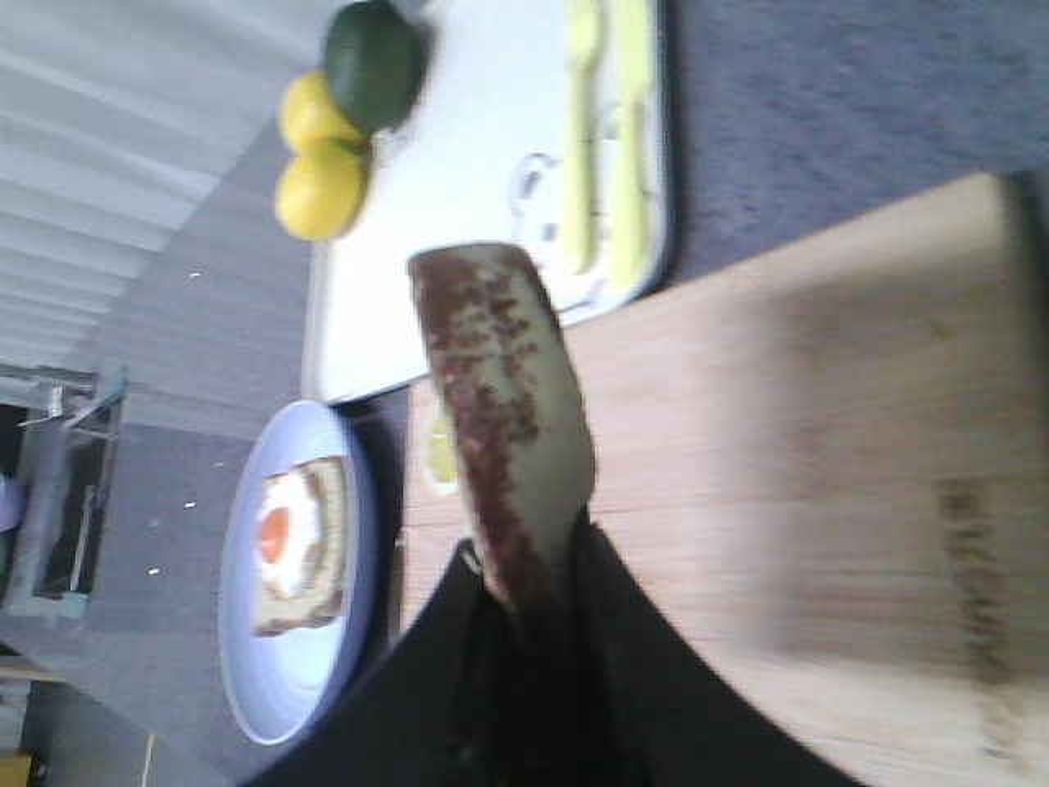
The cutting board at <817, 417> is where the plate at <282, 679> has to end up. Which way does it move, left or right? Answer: right
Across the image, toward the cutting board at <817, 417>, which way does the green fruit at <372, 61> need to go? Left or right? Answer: right
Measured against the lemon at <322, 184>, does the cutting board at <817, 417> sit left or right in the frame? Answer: right
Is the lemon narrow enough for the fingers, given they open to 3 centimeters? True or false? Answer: false
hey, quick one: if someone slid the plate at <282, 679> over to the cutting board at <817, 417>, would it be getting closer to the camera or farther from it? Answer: closer
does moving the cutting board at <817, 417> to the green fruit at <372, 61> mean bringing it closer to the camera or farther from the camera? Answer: farther
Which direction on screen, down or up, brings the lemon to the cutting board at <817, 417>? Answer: down
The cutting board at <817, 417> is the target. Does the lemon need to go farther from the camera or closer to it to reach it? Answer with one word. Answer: closer
